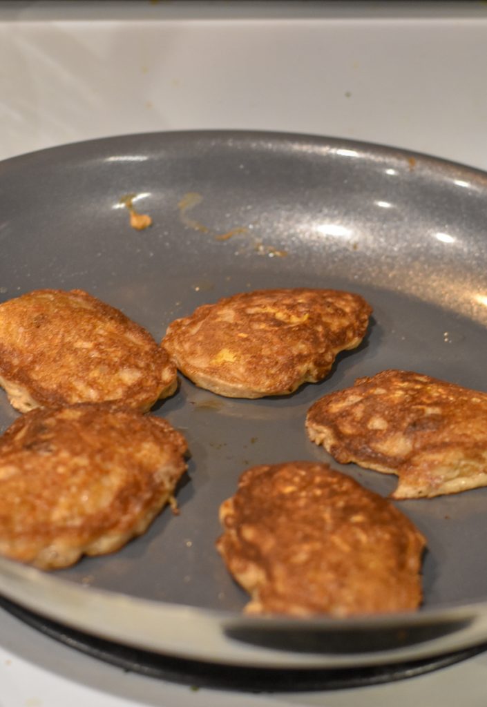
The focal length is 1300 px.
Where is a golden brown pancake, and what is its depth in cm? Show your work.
Pixel: (318, 543)
Edge pixels: (221, 512), (419, 576)
Size in the image = sqrt((419 - 221)^2 + (576 - 512)^2) = 208 px
Actual size ≈ 7.9 cm
Distance = focal length * actual size / size in the image = 1300 * 7.9 / 208 = 49.4 cm
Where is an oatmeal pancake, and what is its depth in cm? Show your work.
Pixel: (266, 340)
Edge pixels: (170, 357), (367, 320)
Size in the image = sqrt((367 - 170)^2 + (357 - 320)^2) = 200 px
Actual size ≈ 8.9 cm
Distance = focal length * actual size / size in the image = 1300 * 8.9 / 200 = 57.9 cm
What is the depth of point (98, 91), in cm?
78.7
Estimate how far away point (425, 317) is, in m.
0.613
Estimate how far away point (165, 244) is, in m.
0.649
